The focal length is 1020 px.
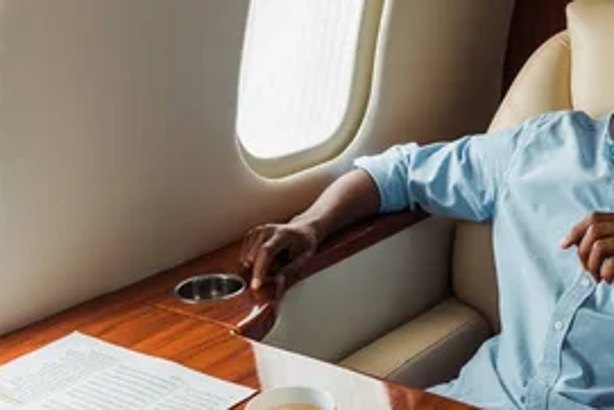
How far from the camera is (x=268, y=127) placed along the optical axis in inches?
94.9

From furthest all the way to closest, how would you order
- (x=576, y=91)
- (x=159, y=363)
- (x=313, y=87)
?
(x=313, y=87), (x=576, y=91), (x=159, y=363)

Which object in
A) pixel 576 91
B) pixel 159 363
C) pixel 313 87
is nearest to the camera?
pixel 159 363

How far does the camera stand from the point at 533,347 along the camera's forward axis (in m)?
1.82

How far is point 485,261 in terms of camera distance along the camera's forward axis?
2.28 metres

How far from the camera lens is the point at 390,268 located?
7.30 ft

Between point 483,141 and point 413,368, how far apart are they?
19.2 inches

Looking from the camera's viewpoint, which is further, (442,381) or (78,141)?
(442,381)

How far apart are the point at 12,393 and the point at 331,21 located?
1.21 meters

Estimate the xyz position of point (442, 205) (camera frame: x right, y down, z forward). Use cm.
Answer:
(28, 0, 211)

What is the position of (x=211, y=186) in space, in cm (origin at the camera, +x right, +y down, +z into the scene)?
(-19, -4, 209)

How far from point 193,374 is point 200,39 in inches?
26.1

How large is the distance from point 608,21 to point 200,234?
94cm

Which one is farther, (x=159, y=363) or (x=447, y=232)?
(x=447, y=232)

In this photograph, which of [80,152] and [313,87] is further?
[313,87]

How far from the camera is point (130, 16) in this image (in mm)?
1760

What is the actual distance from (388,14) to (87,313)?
98 cm

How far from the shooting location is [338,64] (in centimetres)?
245

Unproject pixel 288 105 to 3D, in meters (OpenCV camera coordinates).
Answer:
(-0.04, -0.24, 2.45)

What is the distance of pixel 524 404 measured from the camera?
1.77m

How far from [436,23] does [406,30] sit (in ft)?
0.38

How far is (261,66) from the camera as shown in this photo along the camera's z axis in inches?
92.3

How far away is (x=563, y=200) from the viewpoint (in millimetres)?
1852
